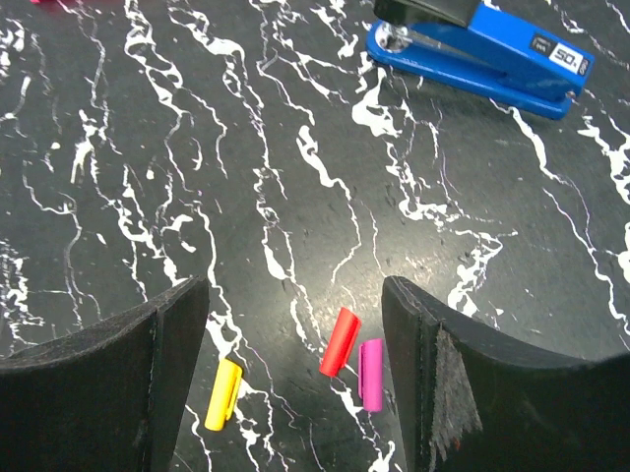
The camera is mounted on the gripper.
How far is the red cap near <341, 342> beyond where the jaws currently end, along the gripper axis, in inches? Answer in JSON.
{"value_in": 0.8}
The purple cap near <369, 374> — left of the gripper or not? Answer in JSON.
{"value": false}
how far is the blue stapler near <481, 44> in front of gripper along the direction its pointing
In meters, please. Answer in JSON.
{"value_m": 0.166}
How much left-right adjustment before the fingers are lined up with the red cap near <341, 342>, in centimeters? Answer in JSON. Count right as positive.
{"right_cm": 2.4}
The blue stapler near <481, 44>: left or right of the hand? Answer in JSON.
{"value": "right"}
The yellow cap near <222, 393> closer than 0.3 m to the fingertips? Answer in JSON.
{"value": true}
